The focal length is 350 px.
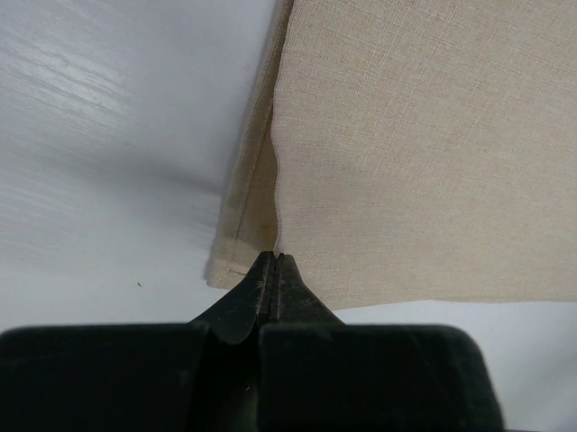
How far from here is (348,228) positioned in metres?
0.19

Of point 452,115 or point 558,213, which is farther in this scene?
point 558,213

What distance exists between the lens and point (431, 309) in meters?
0.26

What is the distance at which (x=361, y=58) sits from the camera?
144 mm

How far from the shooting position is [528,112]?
0.18 metres

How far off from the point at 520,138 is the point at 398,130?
0.08 meters

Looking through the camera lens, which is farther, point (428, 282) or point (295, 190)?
point (428, 282)

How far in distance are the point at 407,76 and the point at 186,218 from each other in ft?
0.39

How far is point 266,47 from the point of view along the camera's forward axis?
13.3 centimetres

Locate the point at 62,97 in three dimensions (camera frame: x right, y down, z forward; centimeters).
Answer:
(-8.2, -4.4, 12.5)

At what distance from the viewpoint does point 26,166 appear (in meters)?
0.14

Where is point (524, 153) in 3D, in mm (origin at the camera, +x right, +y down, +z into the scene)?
(130, -38, 195)

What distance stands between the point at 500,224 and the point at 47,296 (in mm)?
261

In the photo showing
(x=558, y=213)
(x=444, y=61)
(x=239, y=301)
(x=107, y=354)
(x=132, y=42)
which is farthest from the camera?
(x=558, y=213)

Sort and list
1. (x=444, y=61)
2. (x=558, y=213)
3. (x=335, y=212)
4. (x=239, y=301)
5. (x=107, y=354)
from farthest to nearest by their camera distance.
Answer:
(x=558, y=213), (x=335, y=212), (x=444, y=61), (x=239, y=301), (x=107, y=354)

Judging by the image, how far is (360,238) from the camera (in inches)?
7.86

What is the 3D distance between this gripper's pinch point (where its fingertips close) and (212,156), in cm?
5.2

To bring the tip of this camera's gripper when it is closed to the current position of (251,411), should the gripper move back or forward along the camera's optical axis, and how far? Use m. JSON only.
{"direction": "back", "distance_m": 0.079}

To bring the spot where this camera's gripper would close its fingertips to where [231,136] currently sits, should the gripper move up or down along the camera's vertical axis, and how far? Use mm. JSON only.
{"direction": "up", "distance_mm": 52}

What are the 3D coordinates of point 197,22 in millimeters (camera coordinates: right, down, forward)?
(-33, -70, 122)

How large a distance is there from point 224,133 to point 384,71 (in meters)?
0.07

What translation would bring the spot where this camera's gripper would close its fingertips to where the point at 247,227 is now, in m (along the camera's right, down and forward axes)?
(-0.016, -0.013, 0.028)

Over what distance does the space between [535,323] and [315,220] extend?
265mm

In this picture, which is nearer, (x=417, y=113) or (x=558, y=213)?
(x=417, y=113)

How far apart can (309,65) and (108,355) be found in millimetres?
133

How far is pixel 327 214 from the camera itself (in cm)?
18.4

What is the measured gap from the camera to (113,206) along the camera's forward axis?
153mm
